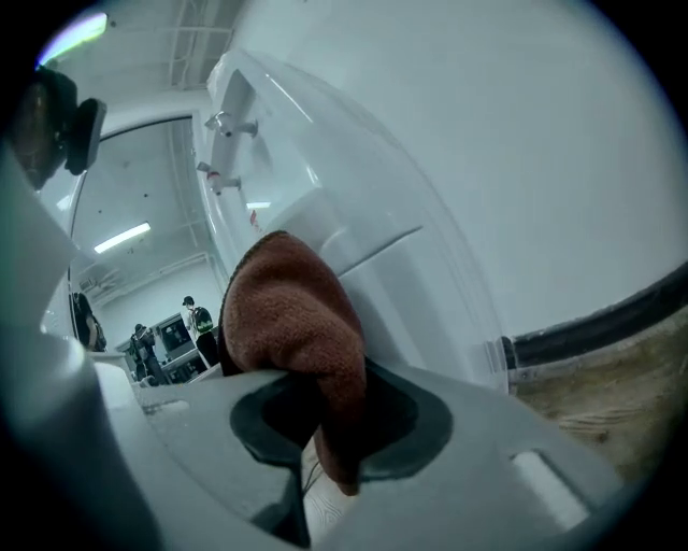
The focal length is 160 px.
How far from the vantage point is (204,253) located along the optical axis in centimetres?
347.2

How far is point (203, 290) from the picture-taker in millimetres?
3259

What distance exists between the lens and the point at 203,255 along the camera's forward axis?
3.450m

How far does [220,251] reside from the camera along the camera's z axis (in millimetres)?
641

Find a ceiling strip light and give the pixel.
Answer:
(126,237)

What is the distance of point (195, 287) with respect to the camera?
10.319 feet

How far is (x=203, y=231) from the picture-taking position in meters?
3.101
